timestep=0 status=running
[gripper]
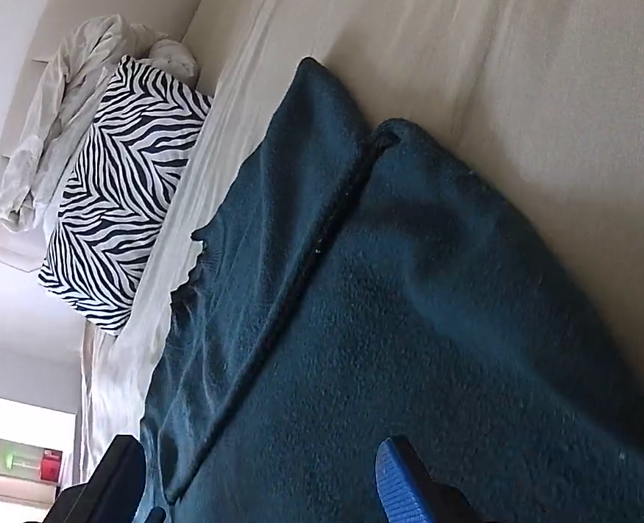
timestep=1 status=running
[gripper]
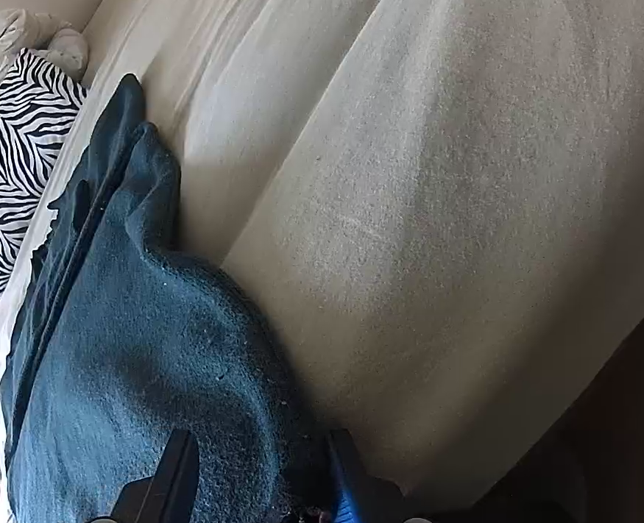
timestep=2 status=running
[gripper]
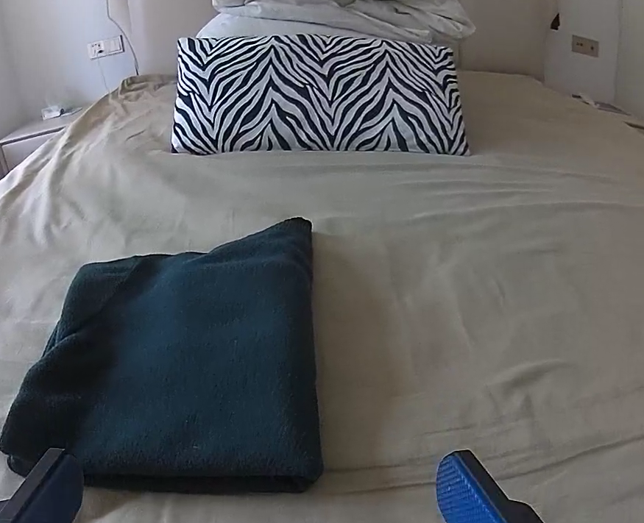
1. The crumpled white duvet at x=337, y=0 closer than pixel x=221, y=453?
no
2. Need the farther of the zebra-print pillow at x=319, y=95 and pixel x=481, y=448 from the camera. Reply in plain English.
The zebra-print pillow at x=319, y=95 is the more distant one.
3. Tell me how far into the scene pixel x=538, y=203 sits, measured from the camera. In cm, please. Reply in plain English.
Its depth is about 72.4 centimetres.
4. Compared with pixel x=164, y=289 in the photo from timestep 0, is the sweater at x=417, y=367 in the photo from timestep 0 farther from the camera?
no
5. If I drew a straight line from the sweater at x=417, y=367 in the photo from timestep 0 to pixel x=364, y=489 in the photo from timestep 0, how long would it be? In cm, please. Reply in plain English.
About 6.0 centimetres.
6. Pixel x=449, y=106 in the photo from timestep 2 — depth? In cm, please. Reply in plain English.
About 89.9 centimetres from the camera.
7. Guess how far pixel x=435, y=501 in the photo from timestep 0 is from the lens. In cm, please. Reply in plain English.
8.6 centimetres, roughly.
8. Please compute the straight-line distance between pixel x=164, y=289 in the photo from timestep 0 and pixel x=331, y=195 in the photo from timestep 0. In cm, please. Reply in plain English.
Best guess: 47.6 centimetres.
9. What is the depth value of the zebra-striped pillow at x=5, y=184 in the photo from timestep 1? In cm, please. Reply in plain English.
Estimated at 88.9 centimetres.
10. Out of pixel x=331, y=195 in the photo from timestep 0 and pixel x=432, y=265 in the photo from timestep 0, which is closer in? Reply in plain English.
pixel x=432, y=265 in the photo from timestep 0
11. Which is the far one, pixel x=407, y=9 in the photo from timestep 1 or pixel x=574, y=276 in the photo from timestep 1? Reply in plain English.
That's pixel x=407, y=9 in the photo from timestep 1.
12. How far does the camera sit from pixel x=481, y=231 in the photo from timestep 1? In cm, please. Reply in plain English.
12.4 centimetres, roughly.
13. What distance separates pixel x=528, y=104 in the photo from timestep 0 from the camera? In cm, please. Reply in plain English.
Depth: 17.4 centimetres.
